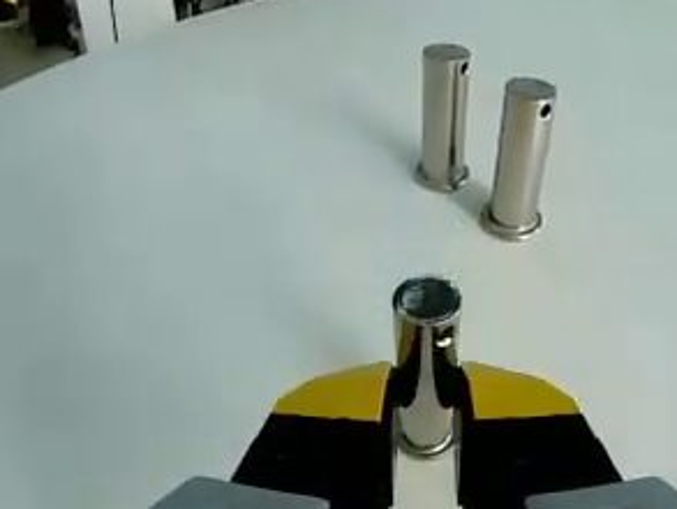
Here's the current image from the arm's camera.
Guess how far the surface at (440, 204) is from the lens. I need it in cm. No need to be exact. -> 21 cm.
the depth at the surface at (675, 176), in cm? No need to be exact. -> 21 cm.
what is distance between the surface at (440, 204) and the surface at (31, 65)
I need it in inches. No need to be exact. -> 131 in.
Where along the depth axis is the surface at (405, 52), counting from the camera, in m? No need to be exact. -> 0.34 m.
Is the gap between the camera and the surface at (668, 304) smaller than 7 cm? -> No.
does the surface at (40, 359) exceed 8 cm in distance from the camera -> Yes.
